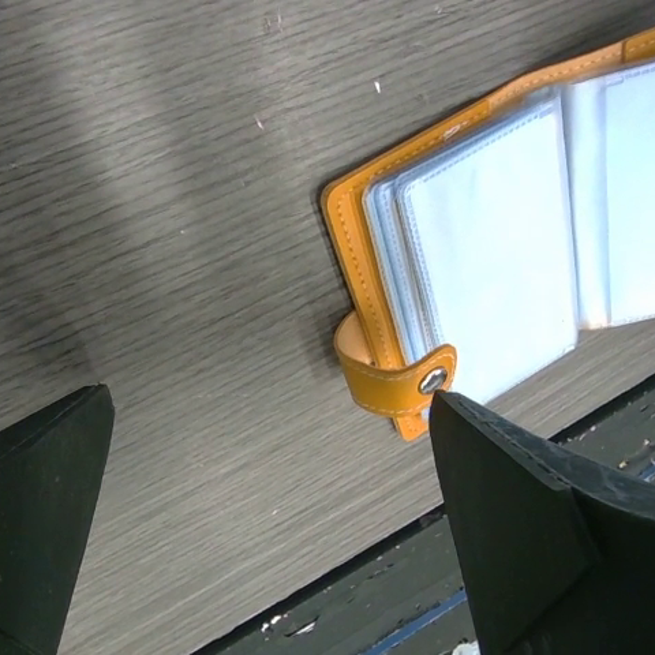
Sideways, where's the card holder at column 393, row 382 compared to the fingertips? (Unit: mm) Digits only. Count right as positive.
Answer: 34
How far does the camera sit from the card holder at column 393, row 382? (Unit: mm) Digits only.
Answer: 160
